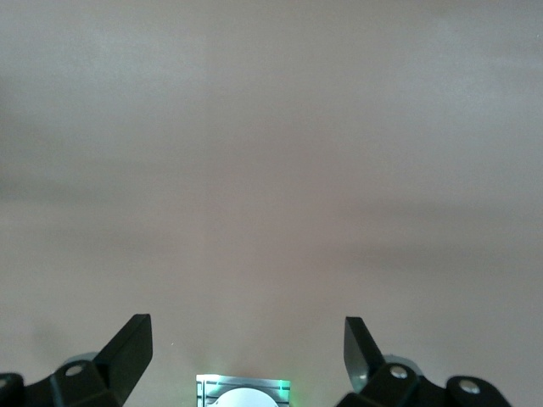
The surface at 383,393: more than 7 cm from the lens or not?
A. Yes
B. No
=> A
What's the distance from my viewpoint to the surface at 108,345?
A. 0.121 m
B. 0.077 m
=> A
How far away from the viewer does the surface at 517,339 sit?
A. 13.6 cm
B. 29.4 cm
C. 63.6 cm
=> C
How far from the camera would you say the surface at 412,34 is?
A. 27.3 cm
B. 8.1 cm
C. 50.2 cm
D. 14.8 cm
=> C
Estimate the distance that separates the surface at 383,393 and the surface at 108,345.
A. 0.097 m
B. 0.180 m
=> A
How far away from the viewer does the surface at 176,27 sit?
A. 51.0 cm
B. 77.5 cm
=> A
